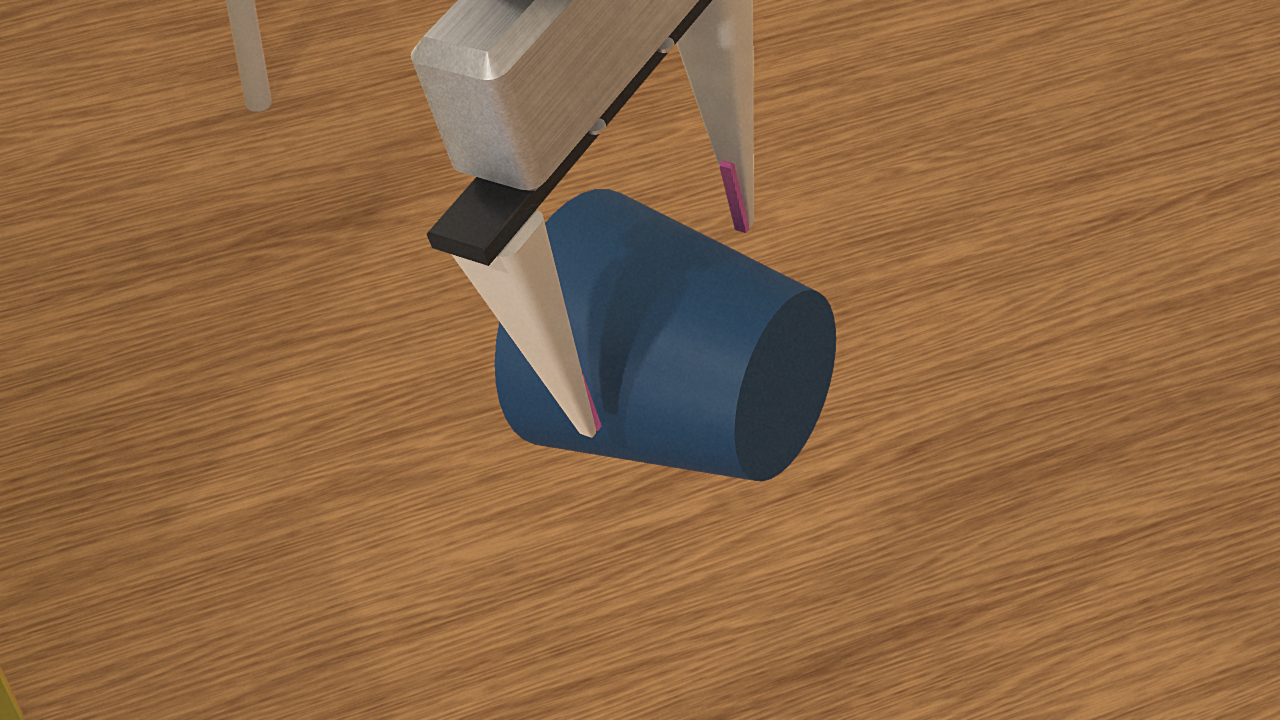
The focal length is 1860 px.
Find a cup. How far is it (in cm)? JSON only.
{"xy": [675, 346], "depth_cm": 53.0}
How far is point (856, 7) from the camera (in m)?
2.10
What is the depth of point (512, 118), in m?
0.44
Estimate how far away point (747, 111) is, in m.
0.55
